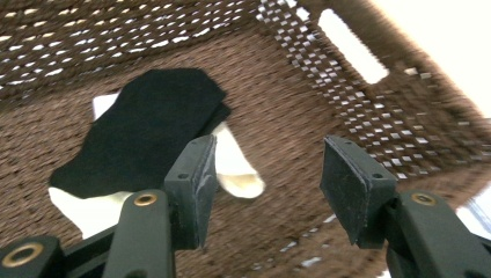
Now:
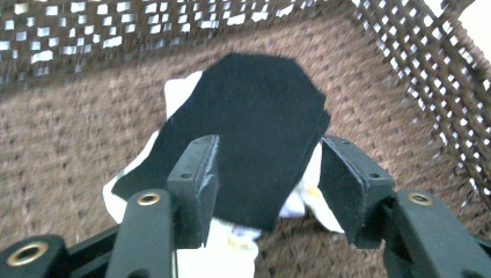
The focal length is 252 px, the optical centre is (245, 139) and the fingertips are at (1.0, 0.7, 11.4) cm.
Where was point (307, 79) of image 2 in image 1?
[212, 82]
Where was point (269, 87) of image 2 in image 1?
[176, 91]
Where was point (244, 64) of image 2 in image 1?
[161, 76]
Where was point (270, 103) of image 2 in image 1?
[175, 103]
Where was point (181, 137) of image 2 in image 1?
[103, 137]
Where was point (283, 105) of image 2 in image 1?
[185, 103]
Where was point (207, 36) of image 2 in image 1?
[137, 59]
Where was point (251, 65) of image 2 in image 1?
[166, 76]
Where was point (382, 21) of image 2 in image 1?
[279, 32]
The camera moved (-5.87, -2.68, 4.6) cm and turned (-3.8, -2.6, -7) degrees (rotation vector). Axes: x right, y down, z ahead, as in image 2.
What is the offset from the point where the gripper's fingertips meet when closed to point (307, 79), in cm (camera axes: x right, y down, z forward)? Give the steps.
In image 1: (212, 82)
Lens distortion: small
With the camera's turn undone = (212, 82) rotated by (3.8, 2.6, 7) degrees = (231, 61)
Parallax in x = 231 - 307 = -76 px
Pixels from centre = 231 - 245 = -14 px
Depth = (focal length * move right - pixels from centre * move ahead) / parallax = (252 * (-5.87) - (-14) * 4.6) / (-76) = (-1479.24 - (-64.4)) / (-76) = -1414.84 / (-76) = 18.6 cm
Right of the camera = (x - centre x) * depth / focal length = (307 - 245) * 18.6 / 252 = 4.6 cm
Down from the camera = (y - centre y) * depth / focal length = (79 - 139) * 18.6 / 252 = -4.4 cm
From the fingertips = (right, down, depth) - fingertips = (4.6, -4.4, 18.6) - (1.0, 0.7, 11.4) = (3.6, -5.1, 7.2) cm
Between the fingers? no
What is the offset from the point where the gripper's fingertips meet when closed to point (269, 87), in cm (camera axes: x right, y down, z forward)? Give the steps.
In image 1: (176, 91)
Lens distortion: small
With the camera's turn undone = (176, 91) rotated by (3.8, 2.6, 7) degrees = (195, 67)
Parallax in x = 195 - 269 = -74 px
Pixels from centre = 195 - 245 = -50 px
Depth = (focal length * move right - pixels from centre * move ahead) / parallax = (252 * (-5.87) - (-50) * 4.6) / (-74) = (-1479.24 - (-230)) / (-74) = -1249.24 / (-74) = 16.9 cm
Right of the camera = (x - centre x) * depth / focal length = (269 - 245) * 16.9 / 252 = 1.6 cm
Down from the camera = (y - centre y) * depth / focal length = (87 - 139) * 16.9 / 252 = -3.5 cm
From the fingertips = (right, down, depth) - fingertips = (1.6, -3.5, 16.9) - (1.0, 0.7, 11.4) = (0.6, -4.2, 5.5) cm
Between the fingers? no
